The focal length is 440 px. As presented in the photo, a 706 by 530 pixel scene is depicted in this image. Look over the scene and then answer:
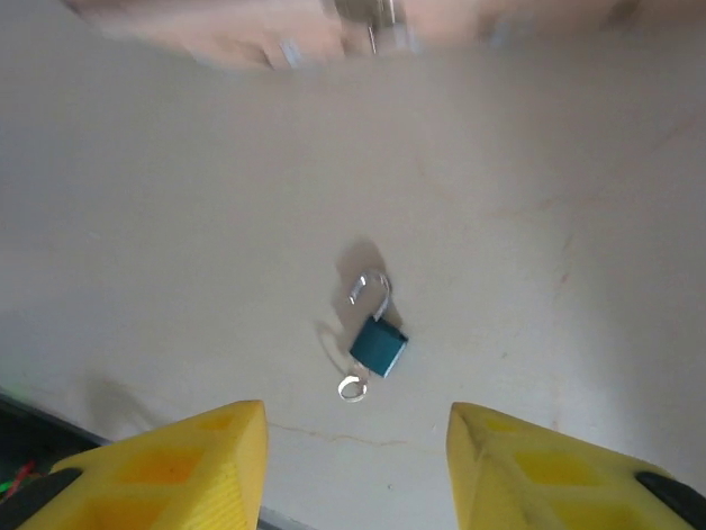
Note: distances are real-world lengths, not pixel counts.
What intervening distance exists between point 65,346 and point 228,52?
0.28 meters

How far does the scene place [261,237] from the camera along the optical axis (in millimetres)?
258

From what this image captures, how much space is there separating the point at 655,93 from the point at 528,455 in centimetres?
16.9

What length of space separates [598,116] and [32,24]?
35.7 cm

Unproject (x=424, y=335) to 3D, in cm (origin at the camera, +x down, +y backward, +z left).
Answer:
(3.7, -23.1, -3.7)

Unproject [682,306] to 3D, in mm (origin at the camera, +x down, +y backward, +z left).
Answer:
(17, -184, -138)

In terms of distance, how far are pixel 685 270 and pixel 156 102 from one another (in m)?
0.29

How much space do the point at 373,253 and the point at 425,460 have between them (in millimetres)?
119

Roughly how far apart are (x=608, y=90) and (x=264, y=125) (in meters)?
0.17

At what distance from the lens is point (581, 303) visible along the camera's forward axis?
7.81 inches

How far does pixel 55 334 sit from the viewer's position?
35.2 cm

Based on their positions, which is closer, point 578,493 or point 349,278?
point 578,493

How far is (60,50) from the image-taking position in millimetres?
293

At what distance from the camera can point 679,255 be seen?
7.12 inches

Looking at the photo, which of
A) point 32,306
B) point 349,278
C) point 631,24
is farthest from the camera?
point 32,306

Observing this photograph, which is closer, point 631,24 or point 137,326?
point 631,24

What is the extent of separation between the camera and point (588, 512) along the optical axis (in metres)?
0.06

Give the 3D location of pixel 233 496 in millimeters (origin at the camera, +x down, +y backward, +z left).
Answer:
(39, -75, 20)

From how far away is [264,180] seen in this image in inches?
9.85

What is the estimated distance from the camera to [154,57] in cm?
26.4

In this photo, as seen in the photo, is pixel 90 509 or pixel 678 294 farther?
pixel 678 294

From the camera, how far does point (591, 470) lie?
6.8 cm

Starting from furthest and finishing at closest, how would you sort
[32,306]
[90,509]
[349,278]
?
[32,306] → [349,278] → [90,509]
